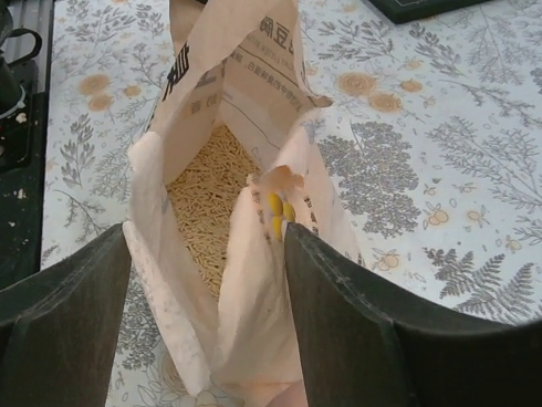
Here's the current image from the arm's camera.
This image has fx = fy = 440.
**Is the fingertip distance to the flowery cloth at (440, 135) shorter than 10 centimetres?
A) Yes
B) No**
B

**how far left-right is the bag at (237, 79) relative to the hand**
Right: 1.5 centimetres

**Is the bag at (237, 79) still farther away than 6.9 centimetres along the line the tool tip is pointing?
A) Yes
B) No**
A

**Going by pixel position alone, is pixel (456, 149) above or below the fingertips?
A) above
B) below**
A

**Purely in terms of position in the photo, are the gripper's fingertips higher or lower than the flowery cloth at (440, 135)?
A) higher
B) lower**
B

